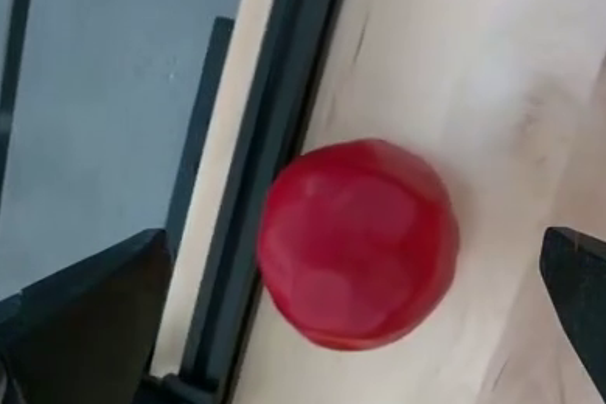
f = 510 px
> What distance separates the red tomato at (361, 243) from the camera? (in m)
0.140 m
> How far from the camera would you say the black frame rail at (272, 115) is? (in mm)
190 mm
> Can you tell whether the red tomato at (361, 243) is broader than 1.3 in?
yes
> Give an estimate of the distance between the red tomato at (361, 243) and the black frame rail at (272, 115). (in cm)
7.0 cm
